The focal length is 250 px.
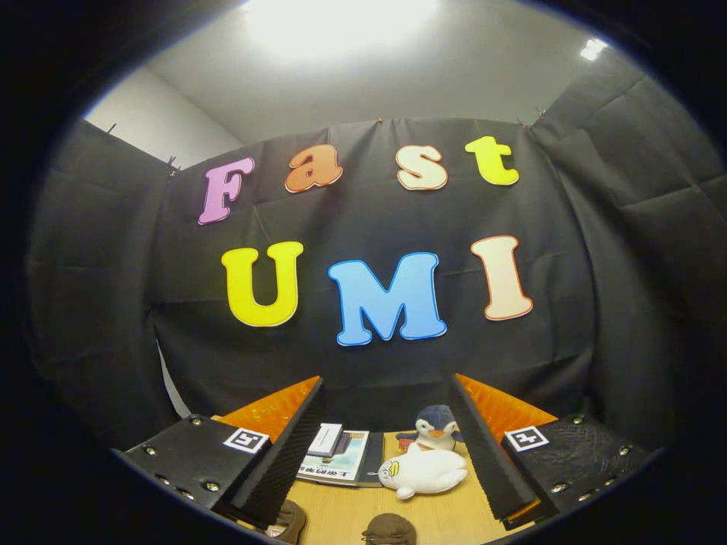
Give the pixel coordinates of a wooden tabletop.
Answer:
(444, 515)

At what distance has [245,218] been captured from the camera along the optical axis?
0.92 metres

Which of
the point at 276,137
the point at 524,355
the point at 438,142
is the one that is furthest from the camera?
the point at 276,137

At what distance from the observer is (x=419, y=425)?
1.456 ft

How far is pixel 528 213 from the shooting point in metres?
0.73

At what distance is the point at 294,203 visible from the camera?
0.90 m

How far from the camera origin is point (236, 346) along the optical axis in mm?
812

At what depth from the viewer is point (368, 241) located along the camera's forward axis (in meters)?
0.82

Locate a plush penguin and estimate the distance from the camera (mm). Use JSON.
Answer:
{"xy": [436, 426], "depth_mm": 417}

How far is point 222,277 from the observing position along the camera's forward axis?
2.871 feet

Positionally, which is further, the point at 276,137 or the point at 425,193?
the point at 276,137

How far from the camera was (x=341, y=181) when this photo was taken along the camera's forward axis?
90.0cm

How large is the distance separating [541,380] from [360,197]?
96.0 cm

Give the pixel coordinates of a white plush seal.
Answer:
(425,471)

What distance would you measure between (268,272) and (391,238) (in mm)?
456

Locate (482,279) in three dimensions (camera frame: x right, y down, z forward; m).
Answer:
(0.379, 0.024, 0.730)

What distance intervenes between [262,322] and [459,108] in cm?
260.0

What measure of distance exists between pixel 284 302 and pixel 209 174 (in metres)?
0.92

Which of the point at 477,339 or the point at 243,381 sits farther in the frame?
the point at 243,381

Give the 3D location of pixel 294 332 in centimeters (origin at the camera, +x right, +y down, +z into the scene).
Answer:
(-23.9, 23.0, 79.8)
